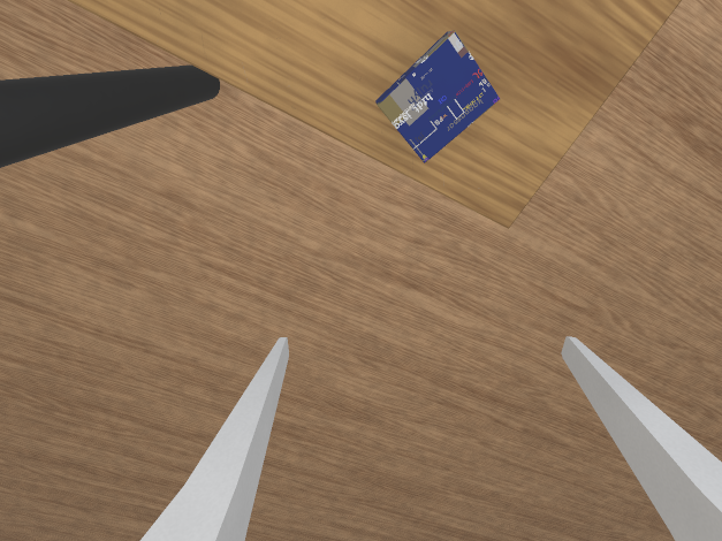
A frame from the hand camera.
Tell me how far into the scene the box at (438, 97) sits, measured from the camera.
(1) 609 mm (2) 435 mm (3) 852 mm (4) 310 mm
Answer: (4) 310 mm
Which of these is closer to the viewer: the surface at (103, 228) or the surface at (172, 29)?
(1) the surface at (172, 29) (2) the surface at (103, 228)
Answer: (1) the surface at (172, 29)
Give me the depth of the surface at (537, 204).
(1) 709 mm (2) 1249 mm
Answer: (2) 1249 mm
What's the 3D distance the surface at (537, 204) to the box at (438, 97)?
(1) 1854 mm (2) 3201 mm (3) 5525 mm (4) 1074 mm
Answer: (4) 1074 mm
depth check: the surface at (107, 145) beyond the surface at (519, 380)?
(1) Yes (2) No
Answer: (2) No
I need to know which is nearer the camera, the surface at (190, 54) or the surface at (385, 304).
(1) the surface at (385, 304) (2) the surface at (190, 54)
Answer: (2) the surface at (190, 54)
